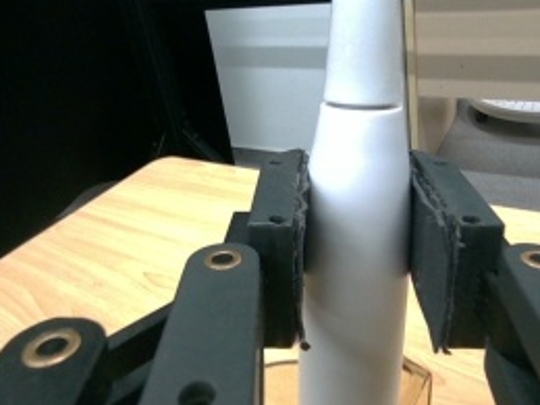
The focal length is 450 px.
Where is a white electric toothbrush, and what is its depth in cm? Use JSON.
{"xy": [360, 175], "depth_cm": 9.0}
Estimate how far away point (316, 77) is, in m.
1.451
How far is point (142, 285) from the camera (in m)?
0.371
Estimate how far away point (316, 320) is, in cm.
9.8
